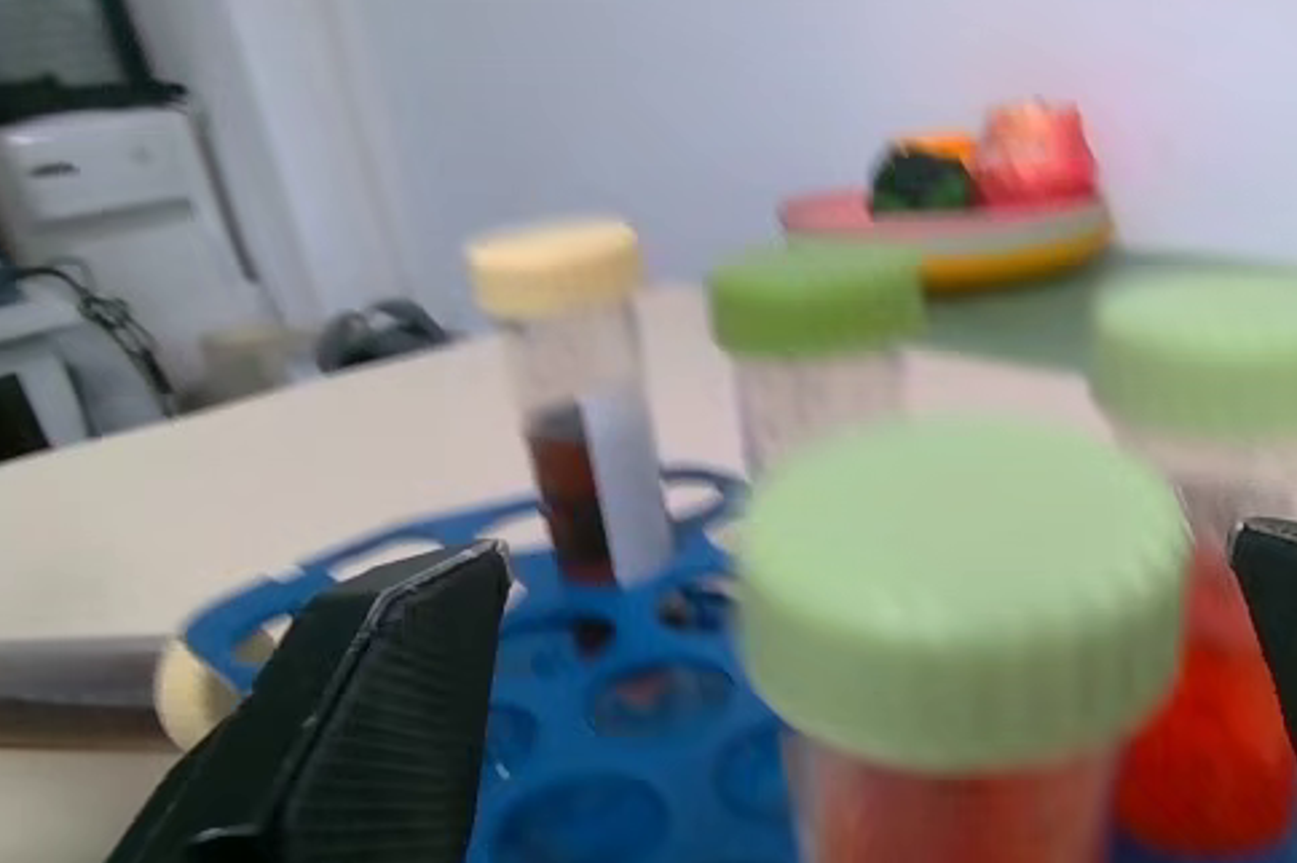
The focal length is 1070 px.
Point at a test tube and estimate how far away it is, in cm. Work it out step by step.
Location: (963, 590)
Edges: (775, 708), (1150, 708)
Apparent size = 1150 − 775 = 375 px
Actual size ≈ 2.7 cm
Distance = focal length × actual size / apparent size = 1070 × 2.7 / 375 = 7.7 cm
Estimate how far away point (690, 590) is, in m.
0.226
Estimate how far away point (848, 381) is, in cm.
15.8
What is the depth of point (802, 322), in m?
0.153
